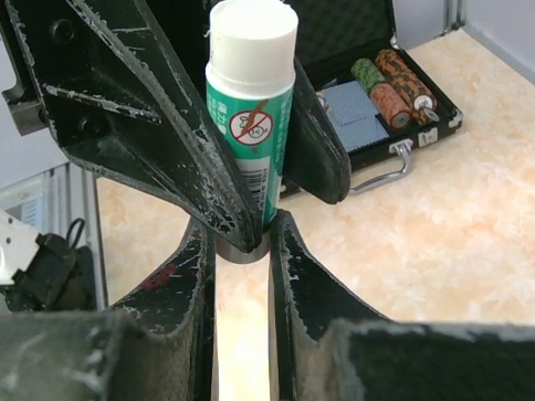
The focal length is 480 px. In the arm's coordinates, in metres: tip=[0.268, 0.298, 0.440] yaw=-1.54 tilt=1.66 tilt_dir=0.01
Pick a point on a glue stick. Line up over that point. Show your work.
Glue stick: pixel (253, 22)
Where the gripper would land: (249, 221)
Offset right in the picture ≈ 0.016 m
Offset up in the picture ≈ -0.007 m, ignoring height (the point only appears above the landing spot because of the viewpoint)
Picture right, in the arm's axes = (cos(yaw), sin(yaw)) = (cos(-1.54), sin(-1.54)) = (0.031, -1.000)
Picture up, in the arm's axes = (-sin(yaw), cos(yaw)) = (1.000, 0.031)
Move = offset right · picture right + offset up · picture up = 0.016 · (0.031, -1.000) + (-0.007) · (1.000, 0.031) = (-0.007, -0.016) m
New position = tip + move = (0.268, 0.298) + (-0.007, -0.016) = (0.261, 0.282) m
Length of the move = √((-0.007)² + (-0.016)²) = 0.017 m
Lined up before the move (within 0.02 m)? 0.017 < 0.02, so yes
